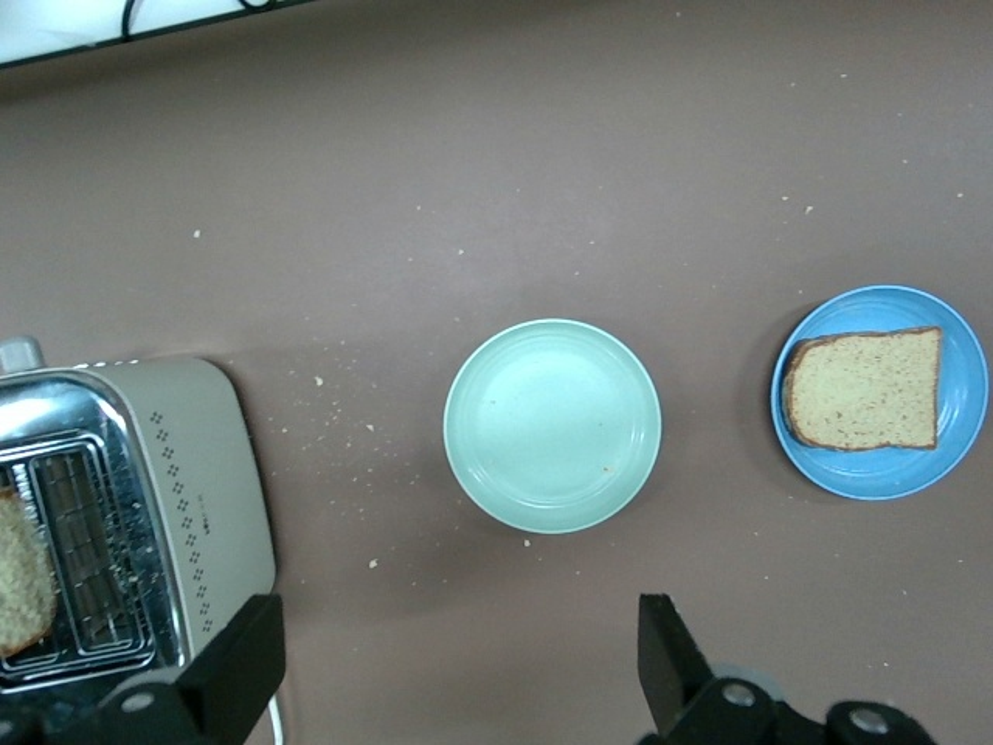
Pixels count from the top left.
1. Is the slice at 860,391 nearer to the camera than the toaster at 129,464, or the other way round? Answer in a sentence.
Comparing the toaster at 129,464 and the slice at 860,391, the smaller distance from the camera belongs to the toaster.
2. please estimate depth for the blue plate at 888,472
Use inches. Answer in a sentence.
The blue plate at 888,472 has a depth from the camera of 22.3 in.
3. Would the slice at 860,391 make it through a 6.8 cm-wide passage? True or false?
False.
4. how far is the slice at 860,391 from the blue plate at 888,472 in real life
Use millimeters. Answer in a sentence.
distance from the blue plate at 888,472 to the slice at 860,391 is roughly 89 mm
